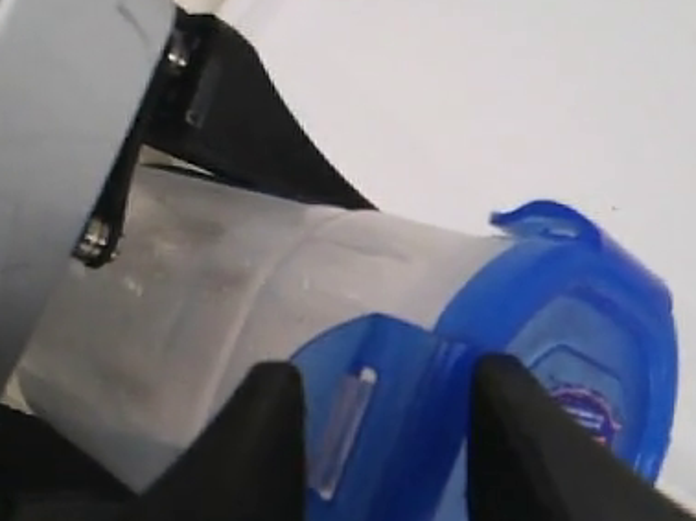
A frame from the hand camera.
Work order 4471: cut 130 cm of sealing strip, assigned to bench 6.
Report the point-to-point distance between the spot at [426, 8] and the spot at [499, 52]. Answer in a sentence. Answer: It comes to 3.0 cm.
what depth is the spot at [520, 479] at
Answer in a sentence. Answer: The camera is 9.0 cm from the spot at [520, 479].
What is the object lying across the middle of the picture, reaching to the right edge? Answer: It is a clear plastic container with a blue lid that has locking flaps.
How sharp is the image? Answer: Rather soft and blurry
Could you estimate how far the spot at [499, 52] is from the camera? Tell me briefly. Answer: Roughly 30.9 cm.
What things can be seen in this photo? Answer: A clear plastic container with a blue lid, dark gripper fingers, a black bracket-like part with screws, a grey panel and a white surface are in view.
Distance of the point seen at [536, 48] from the lens? Tell me briefly. Answer: Depth: 31.3 cm.
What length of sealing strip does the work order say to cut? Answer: The work order says to cut 130 cm of sealing strip.
